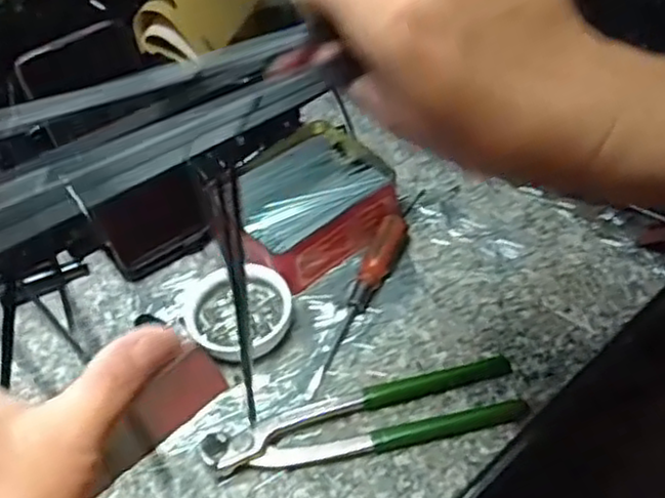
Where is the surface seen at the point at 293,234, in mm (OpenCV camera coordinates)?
(-28, -11, 542)

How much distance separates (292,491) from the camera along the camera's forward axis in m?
0.44

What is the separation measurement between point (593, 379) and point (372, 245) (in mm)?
463

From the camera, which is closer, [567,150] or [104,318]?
[567,150]

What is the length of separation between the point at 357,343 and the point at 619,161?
0.960ft

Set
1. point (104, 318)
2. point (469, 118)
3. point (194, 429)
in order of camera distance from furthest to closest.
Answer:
point (104, 318) → point (194, 429) → point (469, 118)

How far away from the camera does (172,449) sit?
1.539 feet

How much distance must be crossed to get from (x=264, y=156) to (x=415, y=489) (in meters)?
0.28

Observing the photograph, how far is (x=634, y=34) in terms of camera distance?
0.68 m

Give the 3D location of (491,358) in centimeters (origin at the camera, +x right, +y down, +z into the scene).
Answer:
(10.9, 7.4, 49.1)

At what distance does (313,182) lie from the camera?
0.56 meters

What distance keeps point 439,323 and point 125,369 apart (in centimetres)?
30.0

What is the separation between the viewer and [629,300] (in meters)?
0.52

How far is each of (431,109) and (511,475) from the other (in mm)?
474

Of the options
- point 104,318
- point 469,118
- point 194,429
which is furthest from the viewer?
point 104,318

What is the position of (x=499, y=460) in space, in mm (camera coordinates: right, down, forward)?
(104, 131, 448)

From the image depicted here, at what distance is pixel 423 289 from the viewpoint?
53.6 cm

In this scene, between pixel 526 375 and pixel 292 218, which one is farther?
pixel 292 218

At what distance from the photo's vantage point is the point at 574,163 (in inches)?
9.81

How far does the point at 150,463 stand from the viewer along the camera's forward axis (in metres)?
0.47

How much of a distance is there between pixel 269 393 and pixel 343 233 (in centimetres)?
13.2

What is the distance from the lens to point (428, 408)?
0.47 meters
